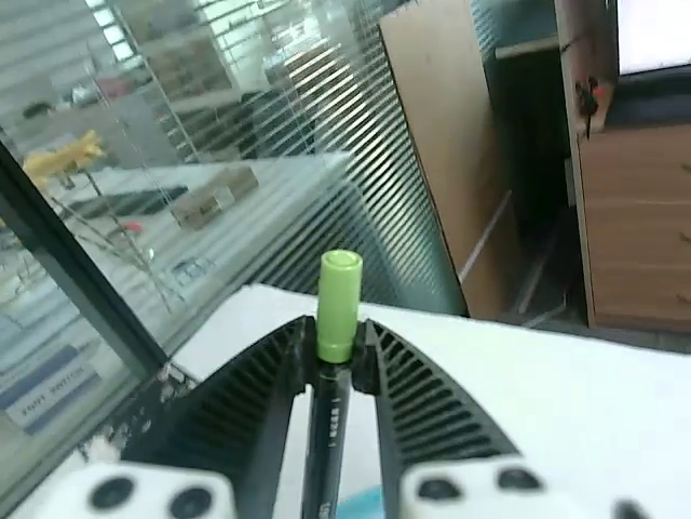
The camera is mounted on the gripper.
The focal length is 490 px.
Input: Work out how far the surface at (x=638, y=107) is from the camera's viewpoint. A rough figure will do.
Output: It's roughly 1160 mm from the lens.
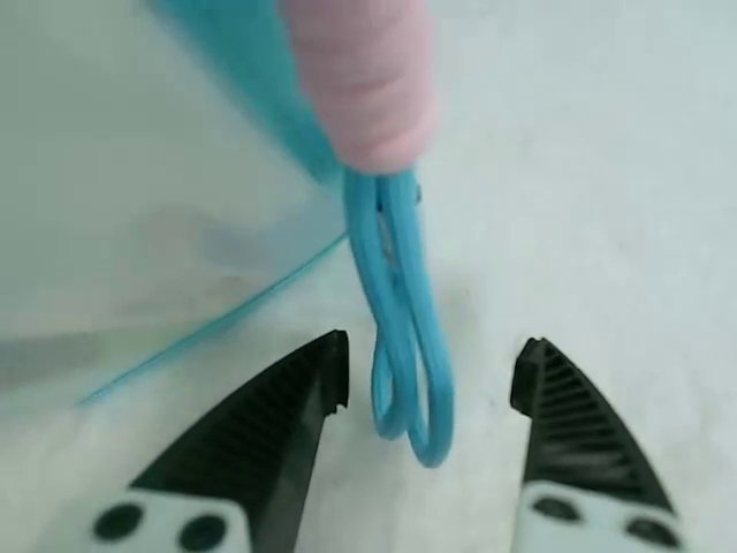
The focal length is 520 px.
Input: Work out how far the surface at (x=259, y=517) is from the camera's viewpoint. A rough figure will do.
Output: It's roughly 78 mm from the lens.
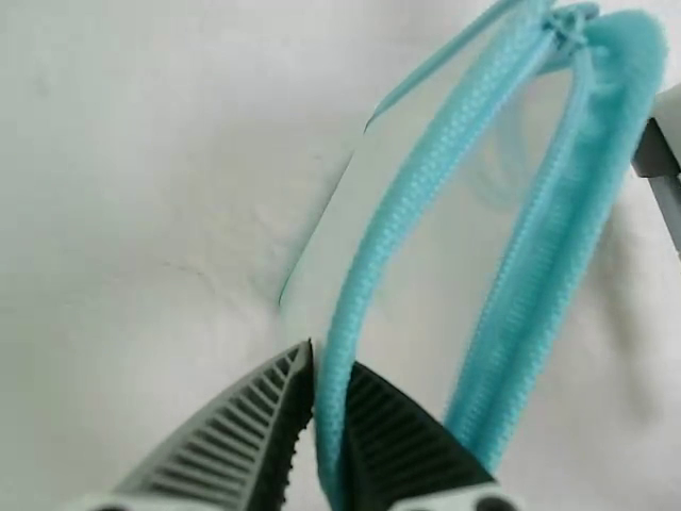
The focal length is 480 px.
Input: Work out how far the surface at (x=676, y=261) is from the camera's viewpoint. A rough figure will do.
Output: It's roughly 283 mm from the lens.
